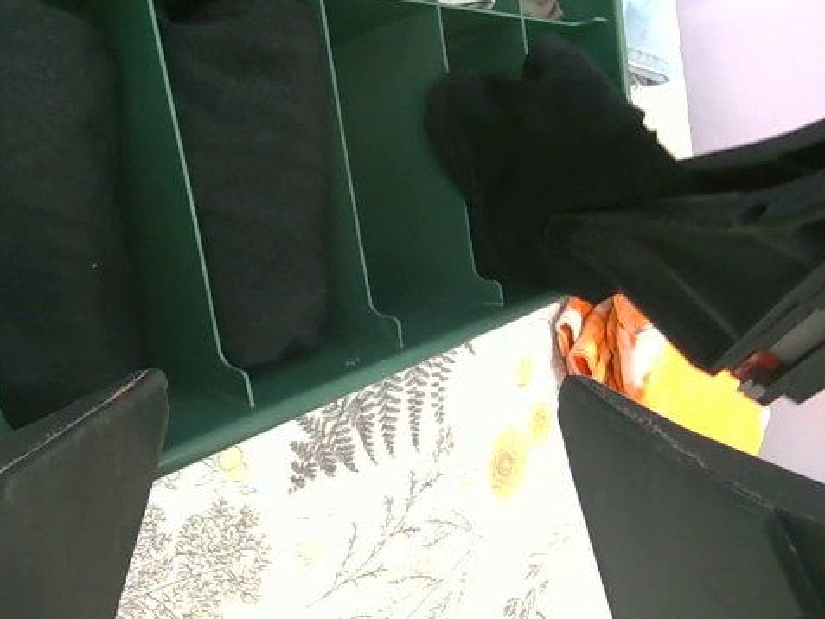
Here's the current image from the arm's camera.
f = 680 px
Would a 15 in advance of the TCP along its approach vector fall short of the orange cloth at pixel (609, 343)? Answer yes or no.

No

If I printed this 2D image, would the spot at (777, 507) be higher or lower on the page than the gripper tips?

Lower

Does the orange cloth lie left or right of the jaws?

Right

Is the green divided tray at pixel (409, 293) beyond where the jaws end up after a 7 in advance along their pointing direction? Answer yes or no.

No

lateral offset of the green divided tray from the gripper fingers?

Right 0.7 in

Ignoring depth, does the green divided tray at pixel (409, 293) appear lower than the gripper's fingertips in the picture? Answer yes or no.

No

